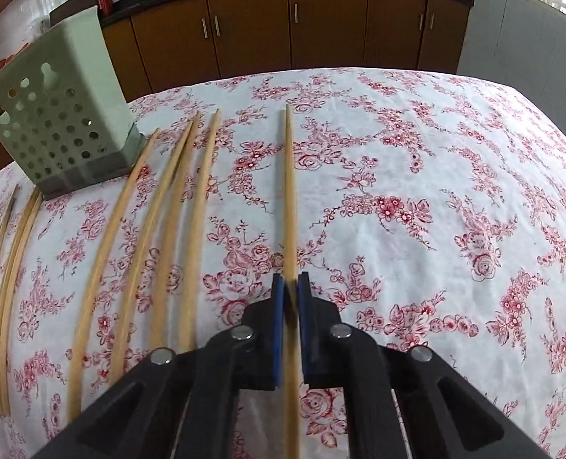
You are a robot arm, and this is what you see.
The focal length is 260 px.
The range from the camera to the surface at x=299, y=30 is 990mm.
The surface at x=461, y=49 has a depth from the camera of 1079mm.
The distance between the lens and the surface at x=434, y=48 is 1091mm.
From the lens, the surface at x=256, y=104 is about 234mm away.
The depth gap between the surface at x=320, y=369 and the farther surface at x=199, y=268 is 71mm.
